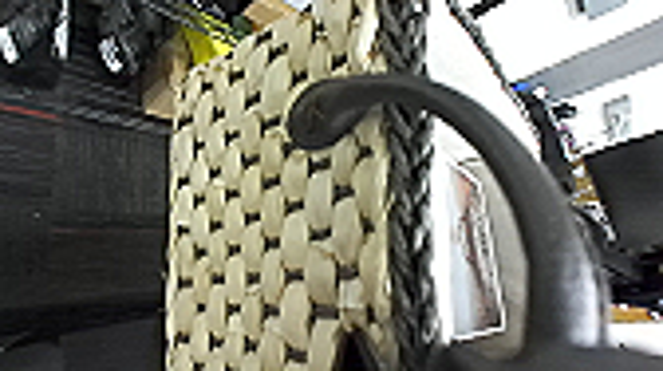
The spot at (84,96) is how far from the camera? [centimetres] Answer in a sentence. The spot at (84,96) appears at a camera distance of 94.7 centimeters.
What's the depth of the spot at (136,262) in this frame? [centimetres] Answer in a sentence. The estimated depth of the spot at (136,262) from the camera is 95.1 centimeters.
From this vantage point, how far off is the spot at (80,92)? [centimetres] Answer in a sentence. In this image, the depth of the spot at (80,92) is roughly 94.3 centimeters.
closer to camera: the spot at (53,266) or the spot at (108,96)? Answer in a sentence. Checking the spot at (53,266) against the spot at (108,96), the one with less depth is the spot at (53,266).
